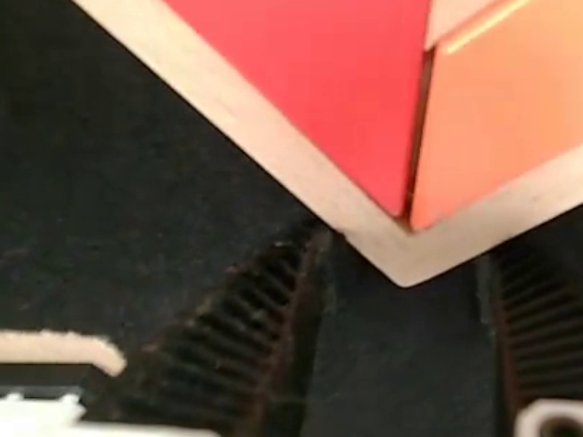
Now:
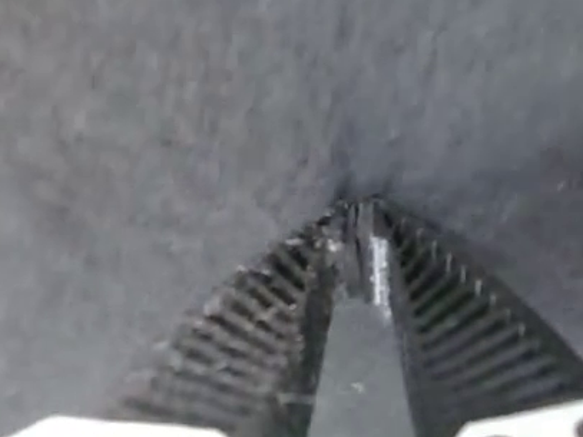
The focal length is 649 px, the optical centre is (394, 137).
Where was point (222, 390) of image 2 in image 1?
moved
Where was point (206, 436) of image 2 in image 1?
on the gripper
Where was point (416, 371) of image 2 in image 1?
on the gripper
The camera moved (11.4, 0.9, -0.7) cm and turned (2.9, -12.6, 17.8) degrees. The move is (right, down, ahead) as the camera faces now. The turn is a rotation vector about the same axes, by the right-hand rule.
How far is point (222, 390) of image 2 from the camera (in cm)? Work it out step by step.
Same point in image 1: it moved, so can't triangulate
Estimated depth ≈ 8.5 cm
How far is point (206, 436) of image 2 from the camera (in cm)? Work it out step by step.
Same point in image 1: it moves with the camera, so can't triangulate
Estimated depth ≈ 7.4 cm
